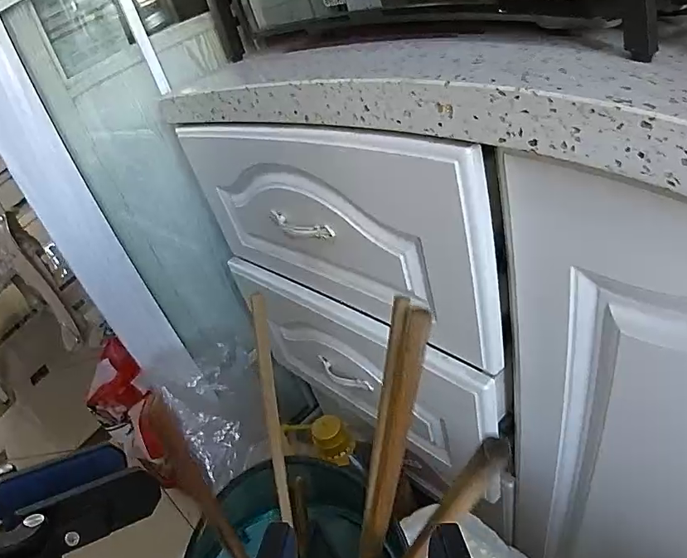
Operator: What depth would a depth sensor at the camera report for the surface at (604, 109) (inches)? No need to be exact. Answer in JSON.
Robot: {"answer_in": 9}
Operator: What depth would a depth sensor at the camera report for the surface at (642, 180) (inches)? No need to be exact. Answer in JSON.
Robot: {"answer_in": 9}
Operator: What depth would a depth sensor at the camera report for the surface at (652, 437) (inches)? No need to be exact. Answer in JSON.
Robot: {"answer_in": 13}
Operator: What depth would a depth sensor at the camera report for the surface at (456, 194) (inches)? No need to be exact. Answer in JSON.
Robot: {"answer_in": 14}
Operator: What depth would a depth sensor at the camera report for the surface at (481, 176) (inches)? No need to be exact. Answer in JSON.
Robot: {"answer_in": 13}
